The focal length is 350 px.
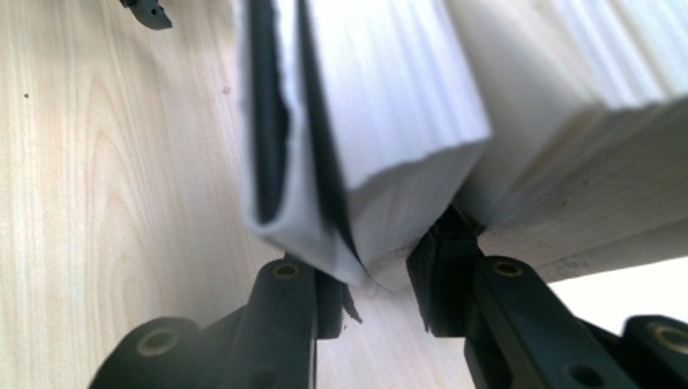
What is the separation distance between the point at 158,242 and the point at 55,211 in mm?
58

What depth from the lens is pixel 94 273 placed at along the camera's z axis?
0.192 m

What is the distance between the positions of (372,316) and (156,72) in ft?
0.715

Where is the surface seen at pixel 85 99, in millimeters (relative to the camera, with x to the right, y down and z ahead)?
(-165, -60, 223)

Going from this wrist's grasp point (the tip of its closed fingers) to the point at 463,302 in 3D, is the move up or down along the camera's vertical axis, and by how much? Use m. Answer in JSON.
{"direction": "down", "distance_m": 0.018}

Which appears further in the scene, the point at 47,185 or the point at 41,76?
the point at 41,76

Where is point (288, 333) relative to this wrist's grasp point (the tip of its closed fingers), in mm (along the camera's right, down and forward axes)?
(-17, 15, -58)

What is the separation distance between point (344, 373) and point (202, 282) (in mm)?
98

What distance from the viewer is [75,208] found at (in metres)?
0.201

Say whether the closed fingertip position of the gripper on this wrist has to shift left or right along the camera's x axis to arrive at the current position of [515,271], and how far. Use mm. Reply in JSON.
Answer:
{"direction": "right", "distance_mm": 26}

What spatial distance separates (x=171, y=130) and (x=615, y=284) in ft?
1.116

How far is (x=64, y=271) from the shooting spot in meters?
0.189

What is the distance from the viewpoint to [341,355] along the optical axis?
0.208 metres

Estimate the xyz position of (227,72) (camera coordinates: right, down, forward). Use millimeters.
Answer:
(-83, -88, 253)

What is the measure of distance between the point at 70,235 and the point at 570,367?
23.6 cm

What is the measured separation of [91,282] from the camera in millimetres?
190

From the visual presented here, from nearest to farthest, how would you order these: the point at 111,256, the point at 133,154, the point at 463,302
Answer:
1. the point at 463,302
2. the point at 111,256
3. the point at 133,154

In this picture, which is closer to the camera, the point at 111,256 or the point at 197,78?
the point at 111,256

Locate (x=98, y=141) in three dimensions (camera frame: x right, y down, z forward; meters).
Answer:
(-0.151, -0.032, 0.216)

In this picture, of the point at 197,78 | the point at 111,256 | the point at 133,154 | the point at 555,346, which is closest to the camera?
the point at 555,346

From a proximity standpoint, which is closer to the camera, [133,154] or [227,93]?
[133,154]

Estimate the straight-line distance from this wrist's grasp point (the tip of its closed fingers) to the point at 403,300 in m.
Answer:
0.134

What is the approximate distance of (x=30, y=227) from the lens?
0.192 meters

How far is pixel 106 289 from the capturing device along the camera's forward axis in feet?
0.627

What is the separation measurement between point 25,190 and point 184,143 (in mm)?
88

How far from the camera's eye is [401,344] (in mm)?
218

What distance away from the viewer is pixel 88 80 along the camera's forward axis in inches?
8.97
